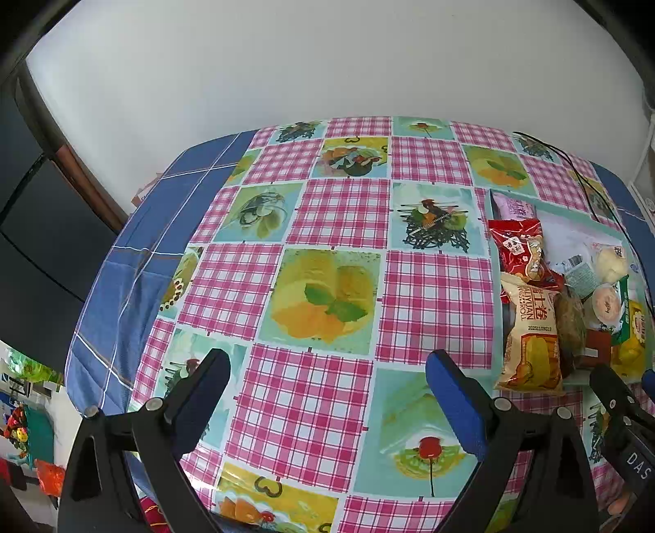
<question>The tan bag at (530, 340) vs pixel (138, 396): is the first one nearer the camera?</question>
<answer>Yes.</answer>
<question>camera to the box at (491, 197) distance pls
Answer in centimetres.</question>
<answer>24.7 centimetres.</answer>
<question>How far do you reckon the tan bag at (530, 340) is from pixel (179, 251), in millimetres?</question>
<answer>436 millimetres.</answer>
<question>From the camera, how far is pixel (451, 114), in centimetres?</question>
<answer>36.9 centimetres.</answer>
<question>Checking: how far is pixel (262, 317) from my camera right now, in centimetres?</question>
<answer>25.7 centimetres.</answer>
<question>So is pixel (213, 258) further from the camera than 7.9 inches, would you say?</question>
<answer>Yes.</answer>
